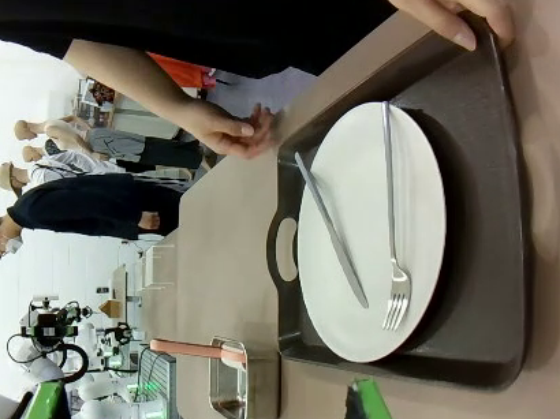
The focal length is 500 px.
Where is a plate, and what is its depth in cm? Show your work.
Pixel: (347, 168)
Endpoints: (359, 362), (382, 116)
Apparent size = sqrt((382 - 359)^2 + (362 - 116)^2) = 247 px
True size ≈ 24.3 cm
Depth = focal length * true size / apparent size = 500 * 24.3 / 247 = 49.2 cm
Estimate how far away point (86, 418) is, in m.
2.151
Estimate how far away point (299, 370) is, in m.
0.645
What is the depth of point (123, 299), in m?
4.629
